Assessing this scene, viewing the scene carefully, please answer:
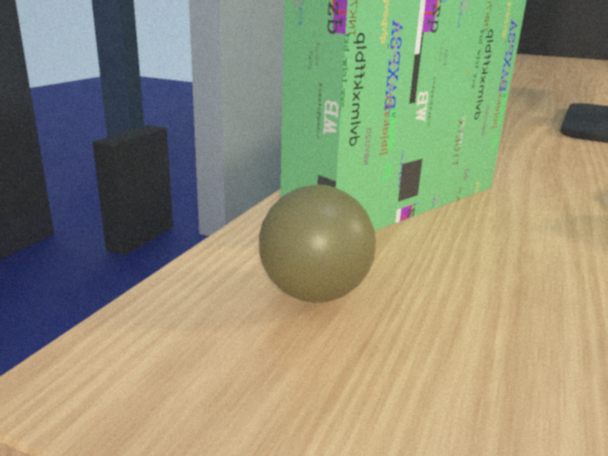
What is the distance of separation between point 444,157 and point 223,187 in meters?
1.676

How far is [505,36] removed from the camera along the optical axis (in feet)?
1.316

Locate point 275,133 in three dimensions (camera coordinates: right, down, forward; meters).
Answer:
(-0.122, -0.411, 2.339)

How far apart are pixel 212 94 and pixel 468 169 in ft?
5.234

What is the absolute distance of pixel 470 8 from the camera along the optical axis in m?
0.361

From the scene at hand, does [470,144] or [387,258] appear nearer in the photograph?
[387,258]

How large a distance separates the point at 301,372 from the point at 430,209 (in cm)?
21.8

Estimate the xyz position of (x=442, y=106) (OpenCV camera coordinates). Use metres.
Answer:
(0.097, -0.085, 0.376)

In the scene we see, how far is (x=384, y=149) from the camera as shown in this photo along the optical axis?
1.142 feet

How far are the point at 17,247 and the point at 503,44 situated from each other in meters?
1.960

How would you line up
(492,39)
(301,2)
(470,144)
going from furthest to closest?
(470,144)
(492,39)
(301,2)

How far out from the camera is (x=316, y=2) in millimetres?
303

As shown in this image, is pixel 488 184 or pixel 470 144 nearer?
pixel 470 144

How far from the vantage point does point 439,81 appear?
0.364 meters

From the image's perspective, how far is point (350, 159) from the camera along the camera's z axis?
1.079ft

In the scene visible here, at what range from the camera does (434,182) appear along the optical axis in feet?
1.315

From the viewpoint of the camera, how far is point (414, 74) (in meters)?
0.344

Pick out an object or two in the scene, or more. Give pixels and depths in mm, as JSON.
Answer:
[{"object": "ball", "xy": [317, 243], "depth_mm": 248}]
